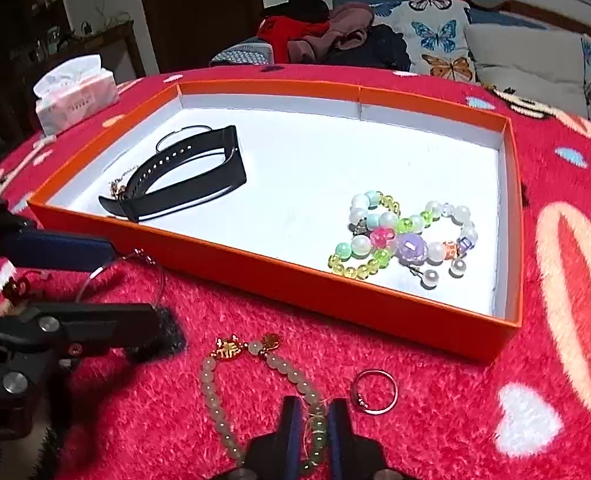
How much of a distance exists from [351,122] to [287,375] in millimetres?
211

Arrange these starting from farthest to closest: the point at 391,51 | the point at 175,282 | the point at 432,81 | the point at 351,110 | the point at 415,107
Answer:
the point at 391,51, the point at 432,81, the point at 351,110, the point at 415,107, the point at 175,282

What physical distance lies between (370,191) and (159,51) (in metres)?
2.611

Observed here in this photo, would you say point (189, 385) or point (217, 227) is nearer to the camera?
point (189, 385)

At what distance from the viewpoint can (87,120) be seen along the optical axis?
1.421 ft

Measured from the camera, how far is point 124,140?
0.286m

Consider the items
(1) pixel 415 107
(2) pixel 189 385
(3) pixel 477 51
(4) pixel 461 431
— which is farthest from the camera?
(3) pixel 477 51

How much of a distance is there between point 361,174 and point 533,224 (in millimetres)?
112

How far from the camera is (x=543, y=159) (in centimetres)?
23.6

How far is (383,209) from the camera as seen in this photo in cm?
19.6

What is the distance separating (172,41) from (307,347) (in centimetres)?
268.3

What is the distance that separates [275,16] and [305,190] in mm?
1431

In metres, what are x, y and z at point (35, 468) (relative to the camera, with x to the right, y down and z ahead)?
(-0.116, 0.090, 0.101)

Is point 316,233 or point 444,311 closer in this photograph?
point 444,311

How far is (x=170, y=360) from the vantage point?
14.2 cm

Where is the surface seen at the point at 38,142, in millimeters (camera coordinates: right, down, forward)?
(-359, -158, 405)

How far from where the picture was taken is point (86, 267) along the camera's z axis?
156 mm

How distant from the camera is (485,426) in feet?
0.349

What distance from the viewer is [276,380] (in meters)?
0.132

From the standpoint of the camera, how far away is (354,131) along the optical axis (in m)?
0.266

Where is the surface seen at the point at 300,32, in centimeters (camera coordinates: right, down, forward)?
(1.0, -85.4, 129.5)

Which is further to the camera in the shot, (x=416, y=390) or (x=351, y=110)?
(x=351, y=110)

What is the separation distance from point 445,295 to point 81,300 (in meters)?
0.187
